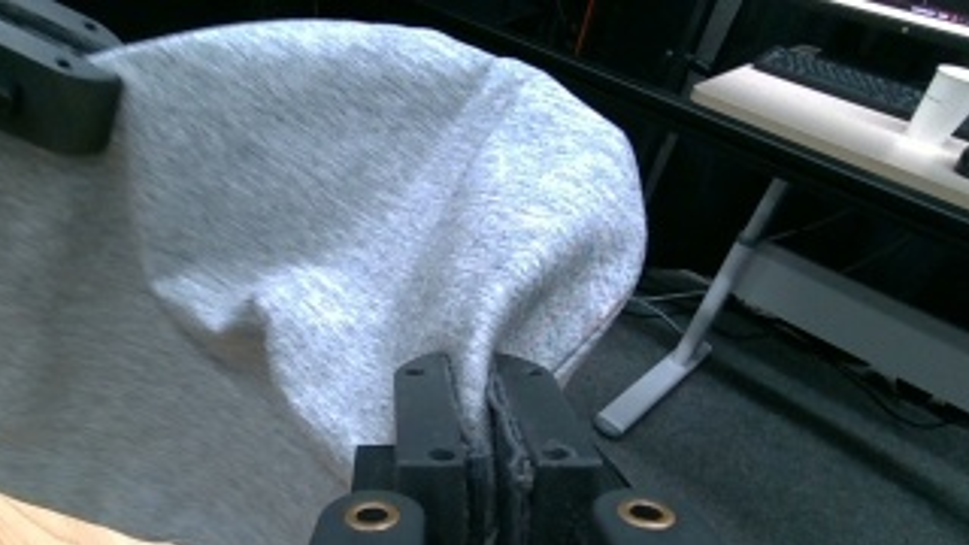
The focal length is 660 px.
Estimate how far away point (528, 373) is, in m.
0.105
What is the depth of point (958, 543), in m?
1.400
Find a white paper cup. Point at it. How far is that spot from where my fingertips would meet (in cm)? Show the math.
Where the fingertips would meet: at (462, 401), depth ≈ 11.2 cm
White paper cup: at (961, 101), depth ≈ 93.1 cm
Ahead = object depth - fingertip depth = 93.1 - 11.2 = 81.9 cm
Right of the fingertips ≈ 77.6 cm
Down from the fingertips ≈ -37.9 cm
Straight-line distance = √(ahead² + right² + down²) = √(81.9² + 77.6² + (-37.9)²) = 119.0 cm
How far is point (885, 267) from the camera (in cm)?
161.2
